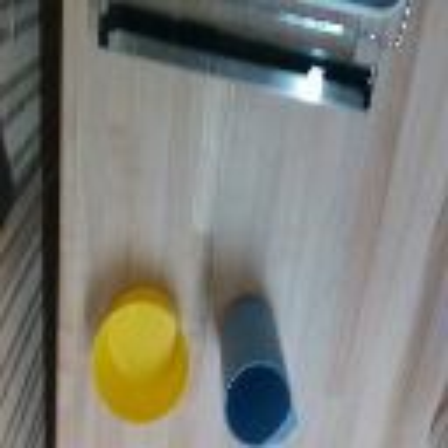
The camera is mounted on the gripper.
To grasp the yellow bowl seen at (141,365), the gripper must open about 11.2 centimetres.
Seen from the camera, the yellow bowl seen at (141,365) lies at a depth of 55.3 centimetres.
